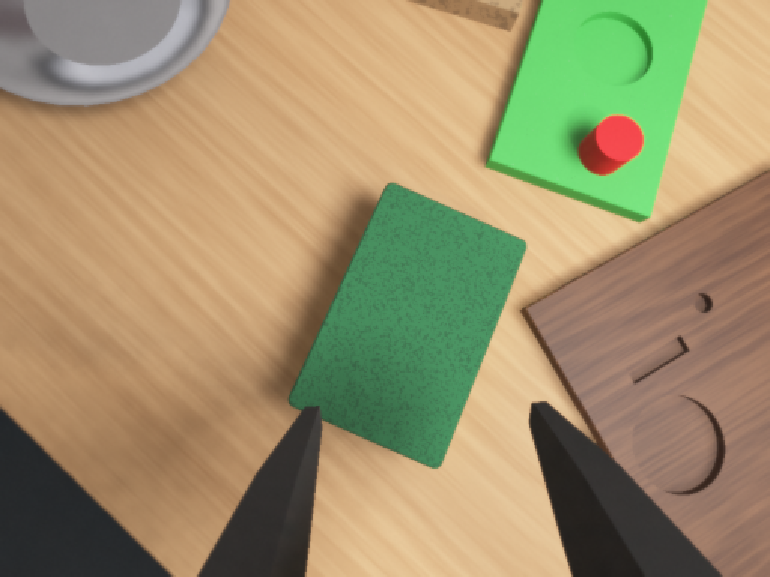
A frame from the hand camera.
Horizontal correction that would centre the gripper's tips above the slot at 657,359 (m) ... 0.131
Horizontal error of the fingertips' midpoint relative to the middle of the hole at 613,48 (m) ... 0.221
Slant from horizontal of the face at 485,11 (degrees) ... 89
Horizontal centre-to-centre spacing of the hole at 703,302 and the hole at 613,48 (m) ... 0.146
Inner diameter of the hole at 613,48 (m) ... 0.045
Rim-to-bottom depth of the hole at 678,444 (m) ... 0.005
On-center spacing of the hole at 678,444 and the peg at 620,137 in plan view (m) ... 0.152
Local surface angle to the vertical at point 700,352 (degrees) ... 90
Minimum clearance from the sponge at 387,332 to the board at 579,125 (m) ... 0.041
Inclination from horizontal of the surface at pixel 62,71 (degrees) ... 29
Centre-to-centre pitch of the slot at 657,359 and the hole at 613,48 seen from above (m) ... 0.170
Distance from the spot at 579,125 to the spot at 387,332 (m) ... 0.155
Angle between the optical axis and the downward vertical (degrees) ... 9
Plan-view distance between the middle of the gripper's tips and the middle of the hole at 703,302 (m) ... 0.164
